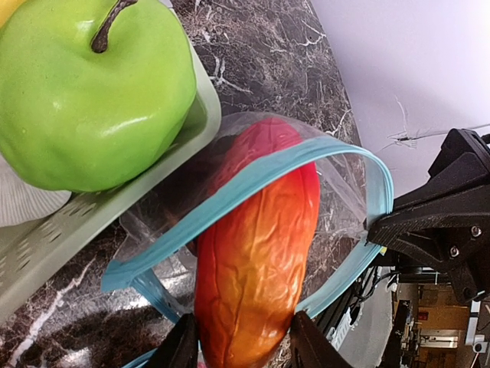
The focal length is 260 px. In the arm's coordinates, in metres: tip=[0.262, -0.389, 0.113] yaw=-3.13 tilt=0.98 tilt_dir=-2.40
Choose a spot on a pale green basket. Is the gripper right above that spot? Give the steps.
Pale green basket: pixel (36, 260)
Where the gripper would land: (244, 324)
Offset right in the image ~ -0.070 m
Offset up in the image ~ 0.027 m
Image right, in the arm's axes = (cos(yaw), sin(yaw)) = (cos(-3.13), sin(-3.13)) = (-1.000, -0.012)
Image up, in the arm's axes = (-sin(yaw), cos(yaw)) = (0.012, -1.000)
Move = offset right * image right + offset up * image up = -0.070 * (-1.000, -0.012) + 0.027 * (0.012, -1.000) = (0.070, -0.026) m
New position = tip + move = (0.262, -0.389) + (0.070, -0.026) = (0.332, -0.415) m
Distance to move = sqrt(0.070**2 + (-0.026)**2) = 0.075 m
Lined up (within 0.02 m)? 0.075 >= 0.02, so no
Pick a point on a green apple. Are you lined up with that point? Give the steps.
Green apple: pixel (97, 78)
Where the gripper would land: (244, 324)
Offset right in the image ~ -0.061 m
Offset up in the image ~ 0.075 m
Image right, in the arm's axes = (cos(yaw), sin(yaw)) = (cos(-3.13), sin(-3.13)) = (-1.000, -0.012)
Image up, in the arm's axes = (-sin(yaw), cos(yaw)) = (0.012, -1.000)
Move = offset right * image right + offset up * image up = -0.061 * (-1.000, -0.012) + 0.075 * (0.012, -1.000) = (0.062, -0.074) m
New position = tip + move = (0.262, -0.389) + (0.062, -0.074) = (0.324, -0.463) m
Distance to move = sqrt(0.062**2 + (-0.074)**2) = 0.097 m
Lined up (within 0.02 m)? 0.097 >= 0.02, so no
